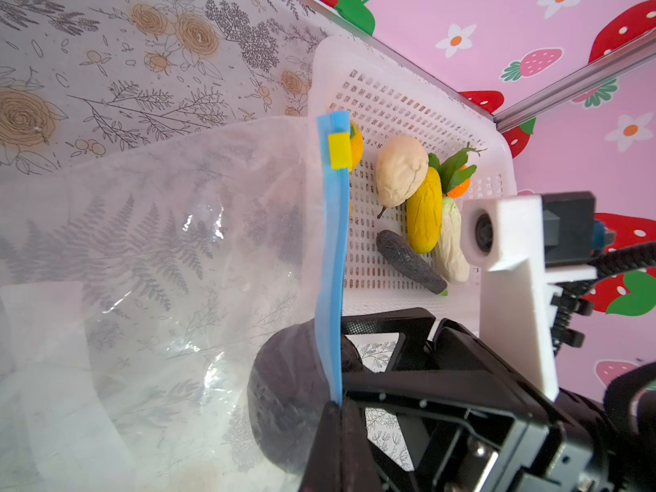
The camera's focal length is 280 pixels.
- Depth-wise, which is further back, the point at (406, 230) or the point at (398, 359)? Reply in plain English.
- Looking at the point at (406, 230) and the point at (398, 359), the one further back is the point at (406, 230).
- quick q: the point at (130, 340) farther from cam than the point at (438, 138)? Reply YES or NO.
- NO
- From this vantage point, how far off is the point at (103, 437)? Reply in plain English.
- The point at (103, 437) appears at a camera distance of 0.222 m.
